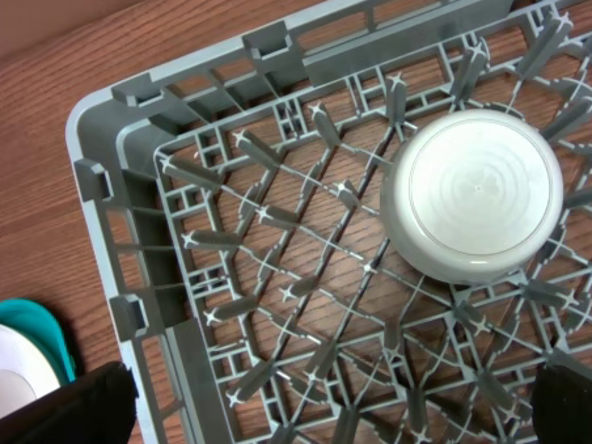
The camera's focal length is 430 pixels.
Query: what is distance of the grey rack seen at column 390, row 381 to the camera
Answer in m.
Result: Approximately 0.334 meters.
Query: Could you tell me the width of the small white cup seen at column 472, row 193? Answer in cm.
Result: Approximately 11.1 centimeters.
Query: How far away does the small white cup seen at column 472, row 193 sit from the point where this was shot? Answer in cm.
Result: Approximately 25.2 centimeters.
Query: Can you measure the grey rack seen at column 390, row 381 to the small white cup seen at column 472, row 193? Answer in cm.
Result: Approximately 16.7 centimeters.
